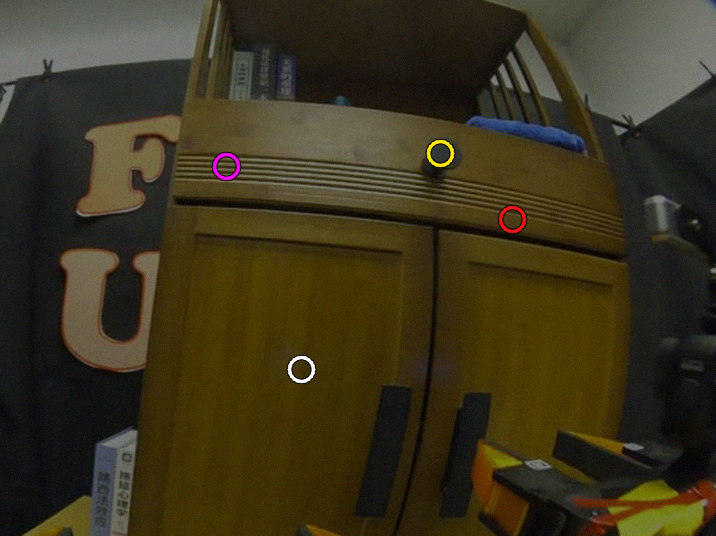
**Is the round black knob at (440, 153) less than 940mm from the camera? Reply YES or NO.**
YES

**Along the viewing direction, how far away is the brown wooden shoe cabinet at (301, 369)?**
About 400mm

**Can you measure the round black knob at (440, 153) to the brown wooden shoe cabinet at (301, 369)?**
About 281mm

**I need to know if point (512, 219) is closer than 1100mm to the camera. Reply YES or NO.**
YES

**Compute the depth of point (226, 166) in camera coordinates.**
About 432mm

